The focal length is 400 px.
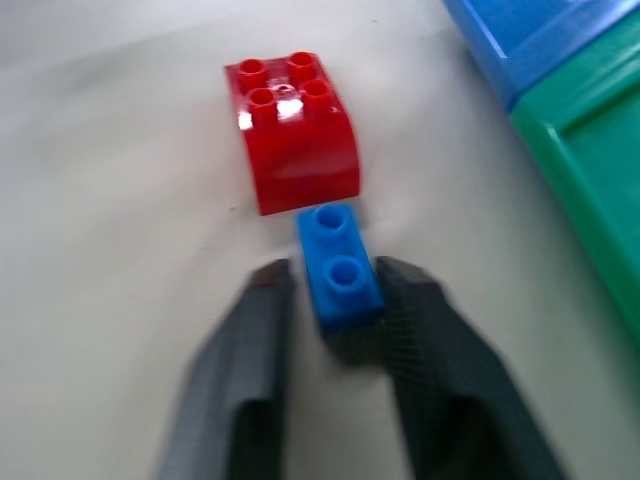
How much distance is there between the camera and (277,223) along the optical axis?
124mm

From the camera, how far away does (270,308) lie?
76 mm

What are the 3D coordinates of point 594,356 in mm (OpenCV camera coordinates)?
(69, 29, 96)

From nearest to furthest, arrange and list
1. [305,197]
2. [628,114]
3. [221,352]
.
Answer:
[221,352] → [628,114] → [305,197]

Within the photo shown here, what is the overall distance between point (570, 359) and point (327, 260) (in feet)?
0.211

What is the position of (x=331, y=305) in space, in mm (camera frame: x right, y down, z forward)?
(4, 16, 92)

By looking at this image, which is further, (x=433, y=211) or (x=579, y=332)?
(x=433, y=211)

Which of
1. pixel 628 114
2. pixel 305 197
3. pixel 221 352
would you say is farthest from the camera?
pixel 305 197

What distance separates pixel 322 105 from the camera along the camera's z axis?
4.60 inches

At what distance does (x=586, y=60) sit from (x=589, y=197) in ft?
0.119

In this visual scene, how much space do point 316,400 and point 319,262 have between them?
0.033m

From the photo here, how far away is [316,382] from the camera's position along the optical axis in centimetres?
9.5

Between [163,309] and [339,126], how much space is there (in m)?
0.072

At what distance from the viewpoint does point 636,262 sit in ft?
0.246

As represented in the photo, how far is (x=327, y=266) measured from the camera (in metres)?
0.093

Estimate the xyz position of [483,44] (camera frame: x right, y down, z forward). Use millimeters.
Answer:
(54, -62, 124)

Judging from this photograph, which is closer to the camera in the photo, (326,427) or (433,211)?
(326,427)

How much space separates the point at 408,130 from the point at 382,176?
0.025m

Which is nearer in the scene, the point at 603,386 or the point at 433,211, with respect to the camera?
the point at 603,386

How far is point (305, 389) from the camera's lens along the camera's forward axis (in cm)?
9.4

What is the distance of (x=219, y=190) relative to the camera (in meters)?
0.133

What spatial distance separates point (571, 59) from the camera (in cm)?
9.6

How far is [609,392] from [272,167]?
0.332 ft
